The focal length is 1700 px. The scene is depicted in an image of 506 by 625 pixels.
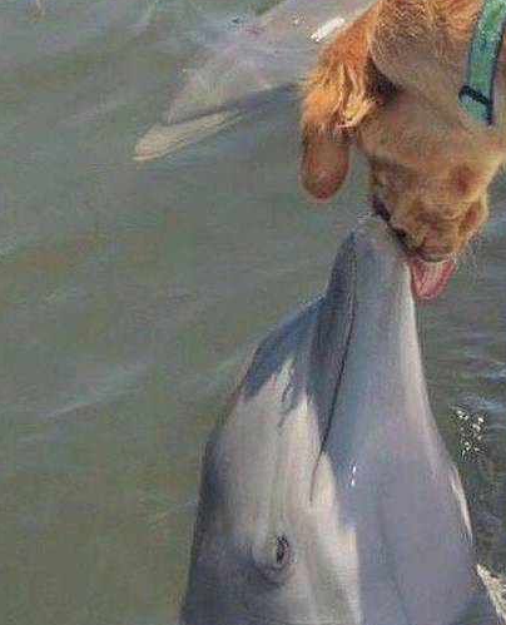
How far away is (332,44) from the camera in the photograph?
335cm

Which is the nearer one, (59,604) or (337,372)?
(337,372)

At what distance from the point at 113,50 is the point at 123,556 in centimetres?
286

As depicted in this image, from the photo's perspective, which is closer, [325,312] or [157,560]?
[325,312]

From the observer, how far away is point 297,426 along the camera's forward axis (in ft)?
12.0

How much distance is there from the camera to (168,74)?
6.66 m

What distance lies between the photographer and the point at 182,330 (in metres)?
5.35

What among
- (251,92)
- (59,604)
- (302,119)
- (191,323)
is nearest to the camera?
(302,119)

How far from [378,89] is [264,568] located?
1.08m

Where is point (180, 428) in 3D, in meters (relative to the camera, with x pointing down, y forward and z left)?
(0.34, 4.96, 0.21)

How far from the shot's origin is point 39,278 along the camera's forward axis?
5.67 meters

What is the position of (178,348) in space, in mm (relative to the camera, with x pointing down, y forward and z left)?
(112, 5274, 230)

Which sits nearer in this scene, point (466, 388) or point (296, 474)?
point (296, 474)

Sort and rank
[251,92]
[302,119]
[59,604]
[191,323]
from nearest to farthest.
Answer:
[302,119] < [59,604] < [191,323] < [251,92]

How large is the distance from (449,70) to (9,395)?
8.21 feet

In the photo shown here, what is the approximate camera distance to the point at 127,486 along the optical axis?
4.79 m

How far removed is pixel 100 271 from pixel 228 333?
0.60 metres

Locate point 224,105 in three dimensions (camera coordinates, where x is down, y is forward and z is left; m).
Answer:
(-0.77, 6.27, 0.10)

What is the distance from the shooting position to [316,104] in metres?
3.20

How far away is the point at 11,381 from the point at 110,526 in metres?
0.76

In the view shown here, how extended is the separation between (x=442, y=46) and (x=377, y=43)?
166mm

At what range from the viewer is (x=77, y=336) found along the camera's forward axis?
17.7 ft

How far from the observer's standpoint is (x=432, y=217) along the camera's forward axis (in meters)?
3.38
